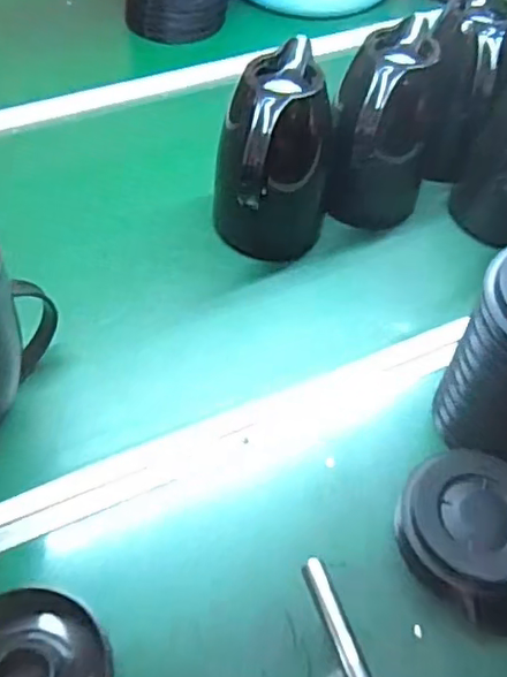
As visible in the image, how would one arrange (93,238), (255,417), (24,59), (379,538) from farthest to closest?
(24,59), (93,238), (255,417), (379,538)

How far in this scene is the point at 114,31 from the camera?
1.09 m

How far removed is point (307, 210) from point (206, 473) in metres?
0.30

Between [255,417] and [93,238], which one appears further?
[93,238]

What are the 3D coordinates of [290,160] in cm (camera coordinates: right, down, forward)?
(3.8, -18.1, 68.4)

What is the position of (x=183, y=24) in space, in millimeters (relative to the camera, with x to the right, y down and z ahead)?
(-109, -492, 1048)

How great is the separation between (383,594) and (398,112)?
490mm

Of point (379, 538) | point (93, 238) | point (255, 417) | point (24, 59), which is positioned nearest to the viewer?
point (379, 538)

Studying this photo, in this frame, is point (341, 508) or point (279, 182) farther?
point (279, 182)

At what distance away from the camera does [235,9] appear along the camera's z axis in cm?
113.4

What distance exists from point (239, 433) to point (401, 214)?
34.6cm

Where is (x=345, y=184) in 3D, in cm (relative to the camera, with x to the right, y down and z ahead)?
(10.3, -17.4, 76.2)

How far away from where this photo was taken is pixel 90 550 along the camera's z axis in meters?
0.57

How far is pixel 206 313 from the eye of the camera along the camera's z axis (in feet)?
2.31

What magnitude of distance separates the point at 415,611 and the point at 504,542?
91mm

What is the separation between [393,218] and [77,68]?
0.63m

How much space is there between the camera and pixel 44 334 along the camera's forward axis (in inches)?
25.67

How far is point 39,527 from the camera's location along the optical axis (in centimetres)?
56.9

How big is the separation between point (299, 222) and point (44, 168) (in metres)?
0.33

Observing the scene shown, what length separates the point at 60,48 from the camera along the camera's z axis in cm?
108.2

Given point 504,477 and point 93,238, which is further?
point 93,238

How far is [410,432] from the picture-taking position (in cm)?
64.6

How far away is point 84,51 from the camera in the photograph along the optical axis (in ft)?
3.59
